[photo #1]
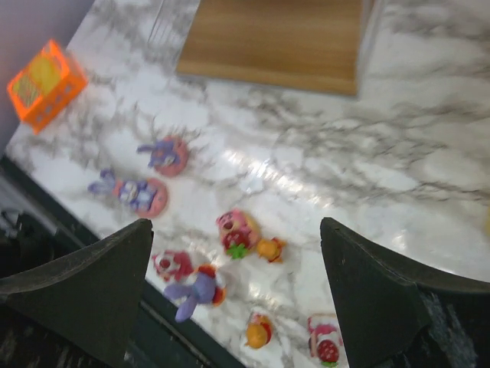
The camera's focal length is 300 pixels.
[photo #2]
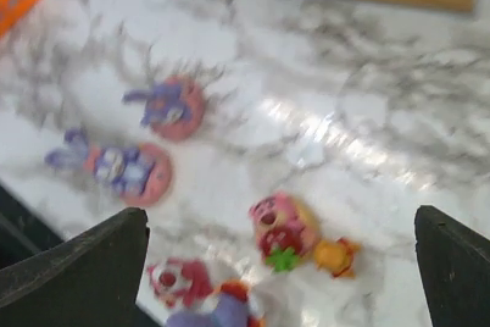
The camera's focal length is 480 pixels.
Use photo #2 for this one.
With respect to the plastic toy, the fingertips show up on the right side of the frame.
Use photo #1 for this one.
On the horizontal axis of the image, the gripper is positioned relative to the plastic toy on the right.
